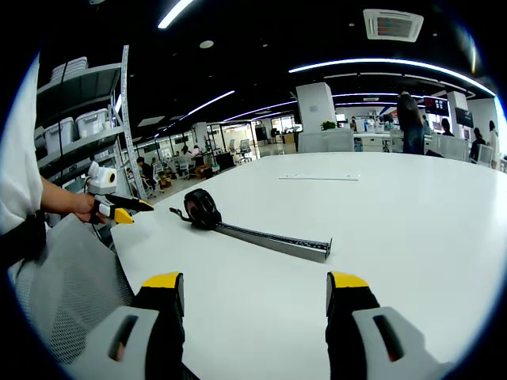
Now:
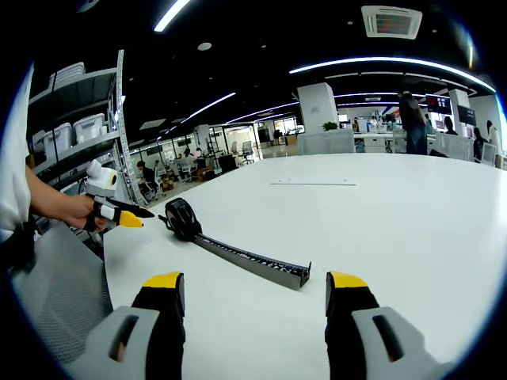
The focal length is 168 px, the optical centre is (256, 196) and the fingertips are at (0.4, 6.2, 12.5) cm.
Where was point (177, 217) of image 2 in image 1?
[198, 206]
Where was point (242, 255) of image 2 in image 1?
[268, 238]
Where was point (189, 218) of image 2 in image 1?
[211, 208]
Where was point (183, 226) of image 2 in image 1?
[204, 216]
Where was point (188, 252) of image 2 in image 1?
[209, 240]
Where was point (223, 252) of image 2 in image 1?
[249, 237]
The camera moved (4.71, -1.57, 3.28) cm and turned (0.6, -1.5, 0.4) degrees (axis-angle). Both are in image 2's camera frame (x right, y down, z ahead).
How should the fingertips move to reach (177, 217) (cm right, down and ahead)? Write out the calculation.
Same point in image 1: (198, 206)
Lens distortion: too large to triangulate
Depth by eye ≈ 31.1 cm
Right of the camera ≈ -16.0 cm
Down from the camera ≈ 4.3 cm
From the fingertips = (right, down, depth) - fingertips = (-16.0, 4.3, 31.1) - (0.4, 6.2, 12.5) = (-16.4, -1.9, 18.6) cm
Is that point where the fingertips would close? no
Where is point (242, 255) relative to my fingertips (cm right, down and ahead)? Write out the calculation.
Same point in image 1: (268, 238)
Lens distortion: small
Without the rotation = (268, 238) rotated by (-0.6, 1.5, -0.4) degrees = (273, 240)
Shift in x = 273 - 242 = 31 px
Pixels from centre = 273 - 256 = 17 px
Depth = (focal length × move right - pixels from centre × move ahead) / shift = (168 × 4.71 - 17 × 3.28) / 31 = (791.28 - 55.76) / 31 = 735.52 / 31 = 23.7 cm
Right of the camera ≈ -2.0 cm
Down from the camera ≈ 8.7 cm
From the fingertips = (right, down, depth) - fingertips = (-2.0, 8.7, 23.7) - (0.4, 6.2, 12.5) = (-2.4, 2.5, 11.2) cm
Is that point where the fingertips would close? no
